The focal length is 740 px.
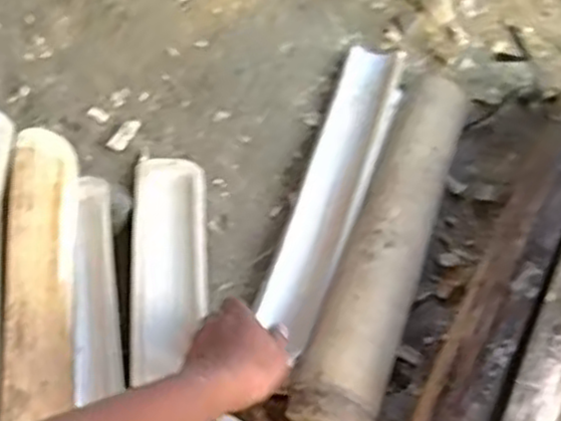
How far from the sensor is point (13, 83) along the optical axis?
0.850 m

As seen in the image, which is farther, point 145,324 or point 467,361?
point 145,324

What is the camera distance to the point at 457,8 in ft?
3.119

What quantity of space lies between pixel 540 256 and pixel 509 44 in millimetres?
386

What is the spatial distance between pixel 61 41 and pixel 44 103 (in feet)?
0.331

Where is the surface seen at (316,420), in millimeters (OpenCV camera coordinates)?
(28, 165, 569)

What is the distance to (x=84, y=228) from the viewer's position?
66.8 centimetres

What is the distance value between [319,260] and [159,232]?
15.8 cm

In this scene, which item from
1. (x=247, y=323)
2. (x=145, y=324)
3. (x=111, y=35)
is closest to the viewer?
(x=247, y=323)

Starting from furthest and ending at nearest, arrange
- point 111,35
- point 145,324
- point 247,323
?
point 111,35, point 145,324, point 247,323

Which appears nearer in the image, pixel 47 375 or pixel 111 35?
pixel 47 375

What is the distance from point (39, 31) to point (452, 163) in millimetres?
509

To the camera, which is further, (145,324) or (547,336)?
(145,324)

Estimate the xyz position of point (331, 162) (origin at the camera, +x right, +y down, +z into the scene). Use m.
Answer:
(0.051, -0.047, 0.783)

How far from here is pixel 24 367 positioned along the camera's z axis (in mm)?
558

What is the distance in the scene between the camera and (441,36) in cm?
92.0

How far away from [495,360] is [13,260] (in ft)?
1.278

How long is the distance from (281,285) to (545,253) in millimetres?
227

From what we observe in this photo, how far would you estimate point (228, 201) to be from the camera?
0.770 m

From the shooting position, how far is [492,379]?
0.541m

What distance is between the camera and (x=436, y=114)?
0.808 metres

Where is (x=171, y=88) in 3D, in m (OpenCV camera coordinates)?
(-0.126, -0.136, 0.862)

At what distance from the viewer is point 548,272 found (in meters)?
0.595
